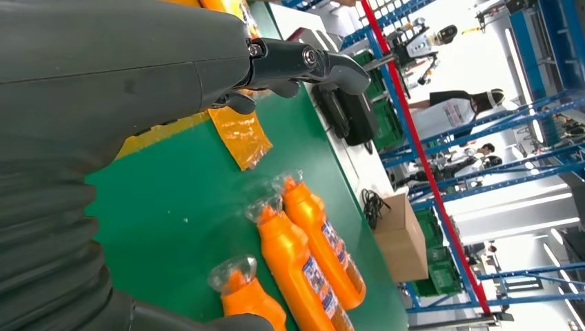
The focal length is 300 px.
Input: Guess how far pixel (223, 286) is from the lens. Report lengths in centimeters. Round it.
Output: 37
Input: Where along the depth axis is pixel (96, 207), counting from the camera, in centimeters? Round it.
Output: 30
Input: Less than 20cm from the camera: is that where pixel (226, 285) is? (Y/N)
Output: N.
